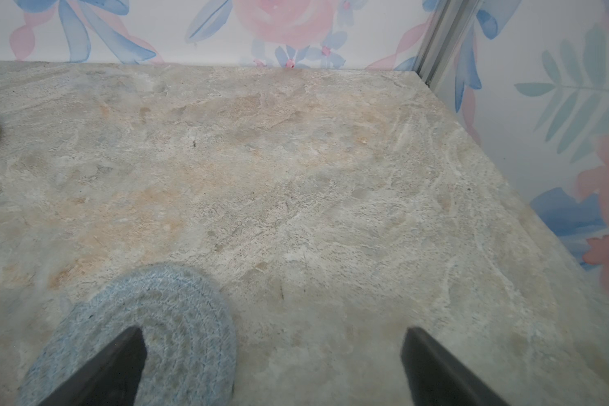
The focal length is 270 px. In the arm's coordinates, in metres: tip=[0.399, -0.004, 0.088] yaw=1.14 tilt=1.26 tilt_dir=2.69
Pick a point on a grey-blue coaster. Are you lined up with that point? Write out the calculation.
Grey-blue coaster: pixel (162, 299)
Where the gripper would land if it went straight down: (269, 393)
Offset right in the picture ≈ -0.070 m
Offset up in the picture ≈ 0.045 m
Picture right, in the arm's axes = (cos(yaw), sin(yaw)) = (cos(1.14), sin(1.14)) = (0.418, 0.909)
Picture up, in the arm's axes = (-sin(yaw), cos(yaw)) = (-0.909, 0.418)
Move = offset right · picture right + offset up · picture up = -0.070 · (0.418, 0.909) + 0.045 · (-0.909, 0.418) = (-0.070, -0.045) m
Target = tip + move = (0.399, -0.004) + (-0.070, -0.045) = (0.329, -0.049) m
Length of the move = √((-0.070)² + (-0.045)²) = 0.083 m
Lined up (within 0.02 m)? 0.083 ≥ 0.02, so no
